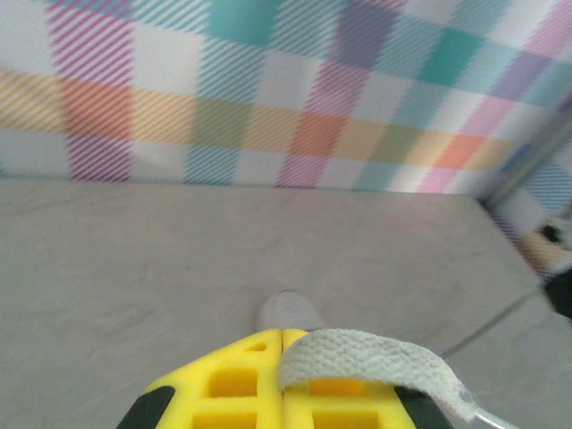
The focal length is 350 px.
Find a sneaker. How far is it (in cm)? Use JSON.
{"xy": [288, 311], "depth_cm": 44.0}
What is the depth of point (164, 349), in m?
0.420
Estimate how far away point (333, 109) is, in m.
0.592
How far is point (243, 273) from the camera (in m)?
0.529
